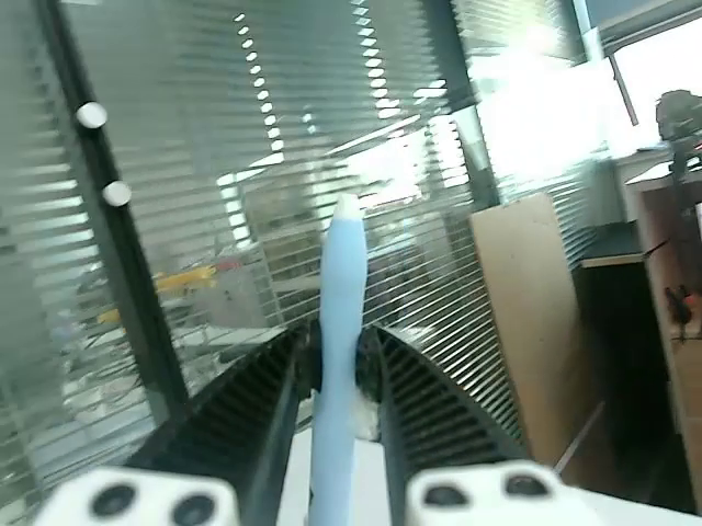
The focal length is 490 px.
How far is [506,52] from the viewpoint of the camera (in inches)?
55.79

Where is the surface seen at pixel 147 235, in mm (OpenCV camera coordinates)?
(-290, -38, 673)

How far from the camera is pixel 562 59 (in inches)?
66.01

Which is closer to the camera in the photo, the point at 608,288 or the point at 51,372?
the point at 51,372

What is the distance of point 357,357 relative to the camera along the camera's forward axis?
0.133 meters

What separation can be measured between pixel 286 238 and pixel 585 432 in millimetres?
1036

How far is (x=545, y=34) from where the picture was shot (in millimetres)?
1617

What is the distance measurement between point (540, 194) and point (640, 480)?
92.6cm

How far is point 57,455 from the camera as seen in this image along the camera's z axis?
1.972 feet

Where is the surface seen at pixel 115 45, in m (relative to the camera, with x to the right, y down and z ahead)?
(-0.333, -0.296, 0.673)

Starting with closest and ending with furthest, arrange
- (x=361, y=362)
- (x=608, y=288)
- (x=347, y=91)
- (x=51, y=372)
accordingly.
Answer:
(x=361, y=362)
(x=51, y=372)
(x=347, y=91)
(x=608, y=288)

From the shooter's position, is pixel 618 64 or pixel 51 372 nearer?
pixel 51 372

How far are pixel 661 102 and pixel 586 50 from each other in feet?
3.256

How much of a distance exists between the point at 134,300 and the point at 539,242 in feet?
3.446

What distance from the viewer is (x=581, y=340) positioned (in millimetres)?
1432

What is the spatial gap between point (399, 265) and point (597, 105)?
1296 mm

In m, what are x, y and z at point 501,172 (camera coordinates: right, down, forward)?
(0.373, -0.241, 1.310)

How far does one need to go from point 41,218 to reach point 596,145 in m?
1.757

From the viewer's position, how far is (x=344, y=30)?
38.89 inches

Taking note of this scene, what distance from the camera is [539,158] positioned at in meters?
1.463

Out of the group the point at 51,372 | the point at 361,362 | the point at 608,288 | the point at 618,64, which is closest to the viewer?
the point at 361,362

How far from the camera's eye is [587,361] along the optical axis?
1434 mm

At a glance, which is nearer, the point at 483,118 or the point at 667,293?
the point at 667,293
